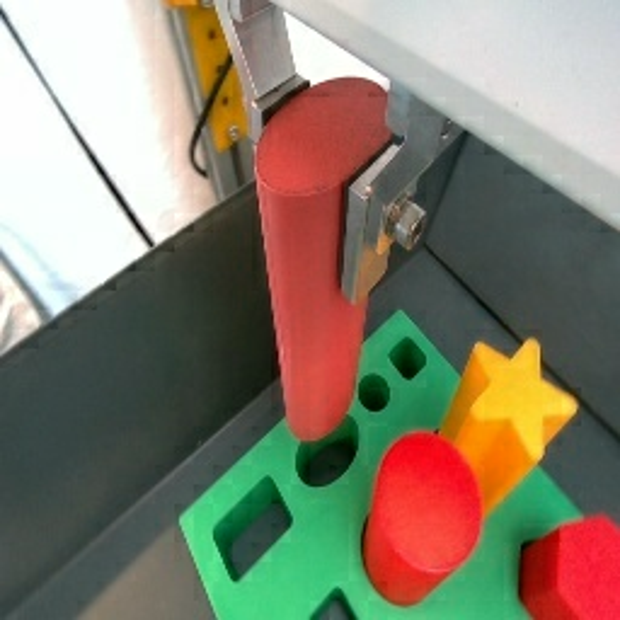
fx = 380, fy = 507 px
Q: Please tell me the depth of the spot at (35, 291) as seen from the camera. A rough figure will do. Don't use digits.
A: Thirty-one centimetres
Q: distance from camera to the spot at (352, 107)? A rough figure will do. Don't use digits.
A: Thirteen centimetres
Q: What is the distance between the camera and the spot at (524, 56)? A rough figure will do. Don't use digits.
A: Six centimetres
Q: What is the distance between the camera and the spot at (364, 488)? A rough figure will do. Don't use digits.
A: Twenty-eight centimetres
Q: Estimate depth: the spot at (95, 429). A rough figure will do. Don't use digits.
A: Twenty-nine centimetres
